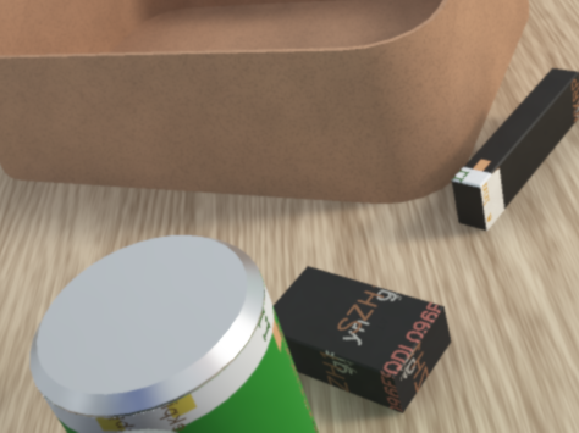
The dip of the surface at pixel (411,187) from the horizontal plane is 90°.
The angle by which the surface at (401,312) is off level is 0°.
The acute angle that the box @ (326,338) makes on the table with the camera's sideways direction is 36°.
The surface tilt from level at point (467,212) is 90°.
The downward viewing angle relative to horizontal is 36°.
